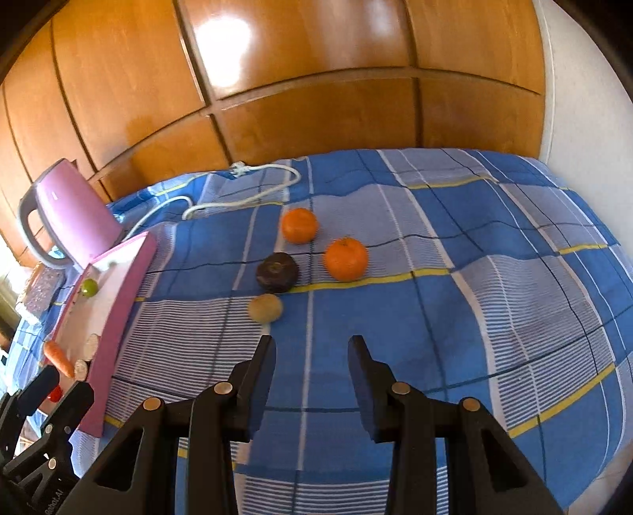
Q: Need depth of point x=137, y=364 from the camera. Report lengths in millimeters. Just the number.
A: 184
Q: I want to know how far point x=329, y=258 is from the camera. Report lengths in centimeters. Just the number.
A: 20.4
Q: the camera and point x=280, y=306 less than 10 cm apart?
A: no
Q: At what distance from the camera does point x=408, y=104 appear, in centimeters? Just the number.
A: 34.2
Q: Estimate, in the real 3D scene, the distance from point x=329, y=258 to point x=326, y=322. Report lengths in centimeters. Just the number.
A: 5.4
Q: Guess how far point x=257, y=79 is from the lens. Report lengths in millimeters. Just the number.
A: 314
